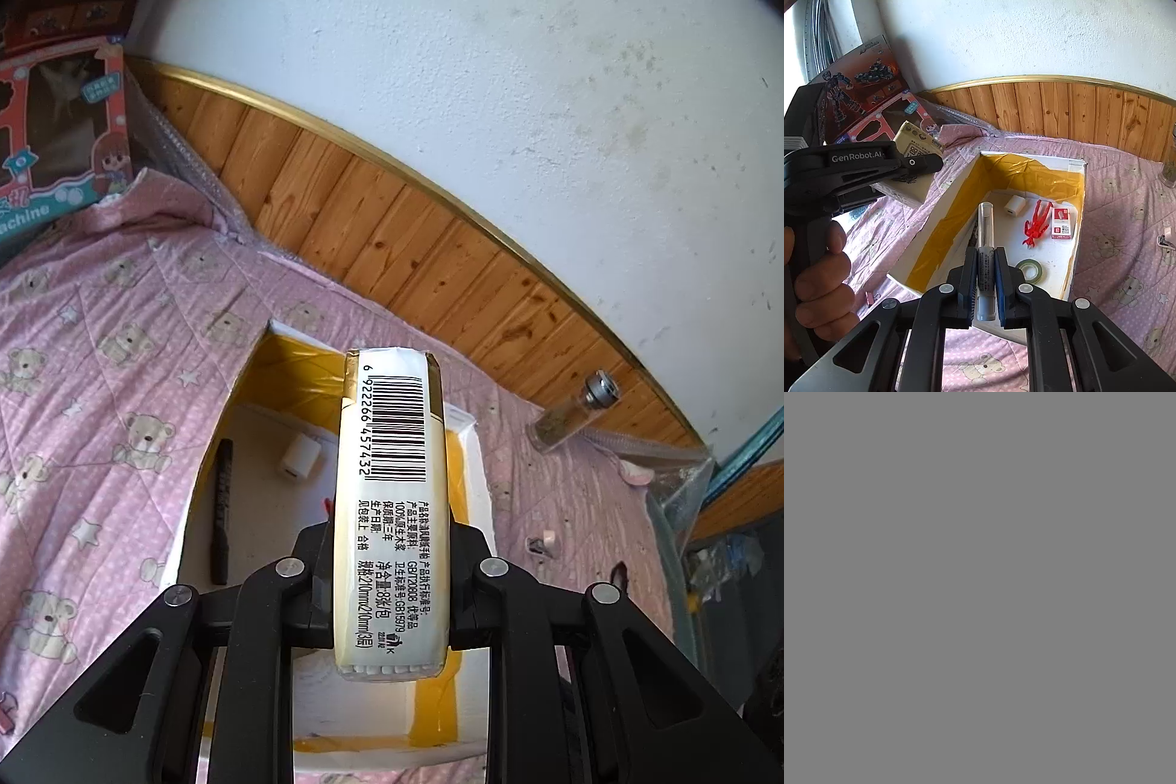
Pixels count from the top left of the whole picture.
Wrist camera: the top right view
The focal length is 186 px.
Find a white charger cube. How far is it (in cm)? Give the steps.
Pixel: (1015, 207)
Edges: (1009, 214), (1020, 196)
Size in the image = √((1020 − 1009)² + (214 − 196)²) = 21 px
Actual size ≈ 4.7 cm
Depth = focal length × actual size / size in the image = 186 × 4.7 / 21 = 41.6 cm
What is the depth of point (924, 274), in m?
0.29
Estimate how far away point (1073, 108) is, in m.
0.49
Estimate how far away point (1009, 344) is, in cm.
22.3
